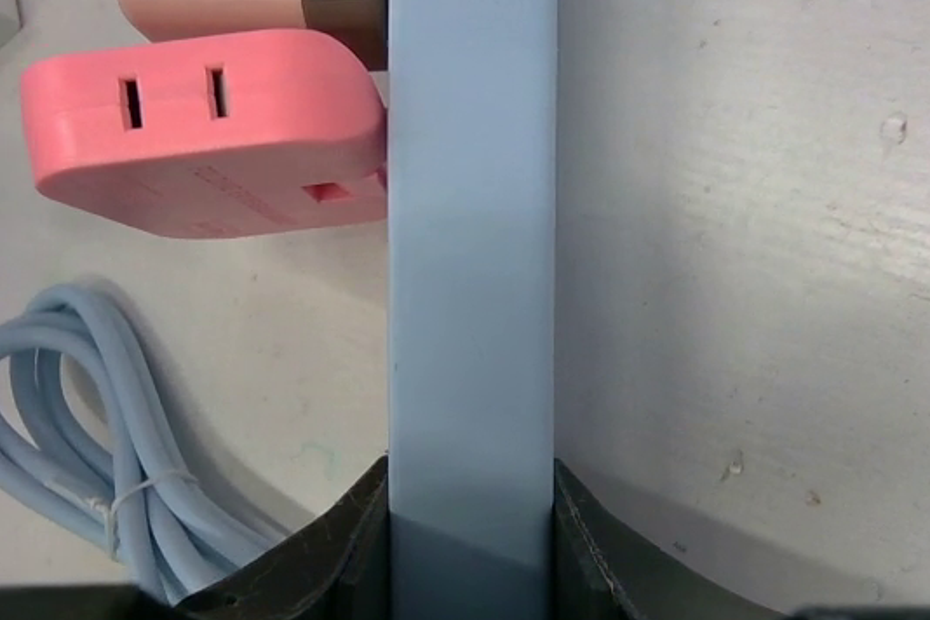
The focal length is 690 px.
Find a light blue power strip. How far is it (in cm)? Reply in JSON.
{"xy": [472, 25], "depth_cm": 10.5}
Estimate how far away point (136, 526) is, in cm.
19.5
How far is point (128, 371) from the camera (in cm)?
20.8
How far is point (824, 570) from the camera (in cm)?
12.4
